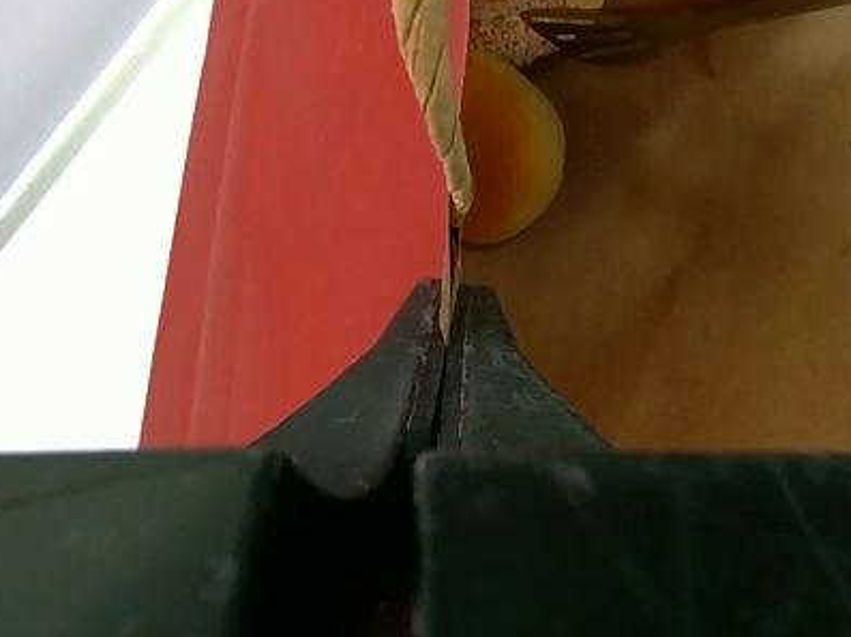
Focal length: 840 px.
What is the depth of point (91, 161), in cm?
52.6
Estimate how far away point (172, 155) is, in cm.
49.4
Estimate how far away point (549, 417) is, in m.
0.088
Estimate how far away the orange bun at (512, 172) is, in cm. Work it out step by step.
True span: about 7.3 cm
Edges: (512, 67), (512, 236)
Apparent span = 236 - 67 = 169 px
Depth = focal length * true span / apparent span = 840 * 7.3 / 169 = 36.3 cm
